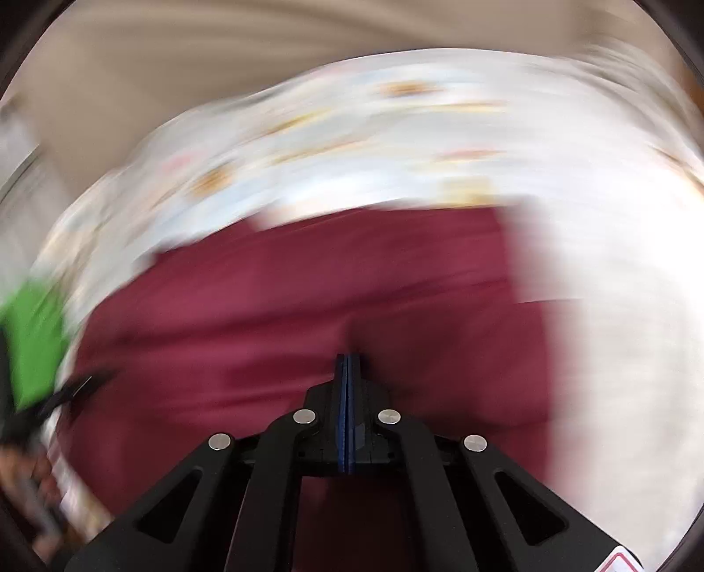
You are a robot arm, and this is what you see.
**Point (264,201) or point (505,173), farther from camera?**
It would be point (264,201).

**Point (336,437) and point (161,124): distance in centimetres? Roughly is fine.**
Roughly 70 centimeters.

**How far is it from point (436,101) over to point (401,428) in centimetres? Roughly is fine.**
They're about 36 centimeters apart.

